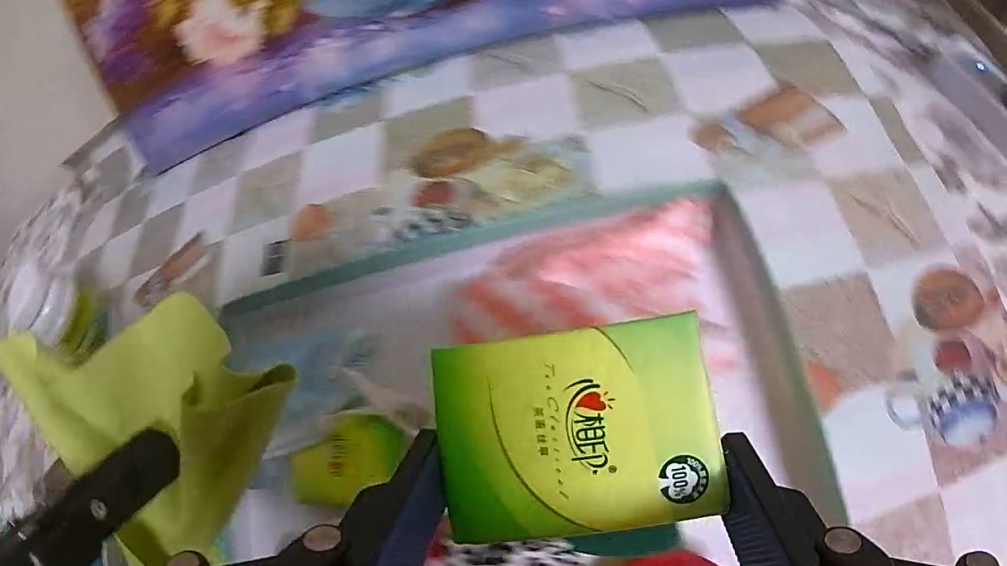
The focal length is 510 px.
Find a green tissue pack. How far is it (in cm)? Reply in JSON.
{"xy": [574, 432], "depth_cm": 10.6}
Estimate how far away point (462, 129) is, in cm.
31.1
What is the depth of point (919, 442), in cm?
20.2
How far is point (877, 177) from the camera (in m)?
0.264
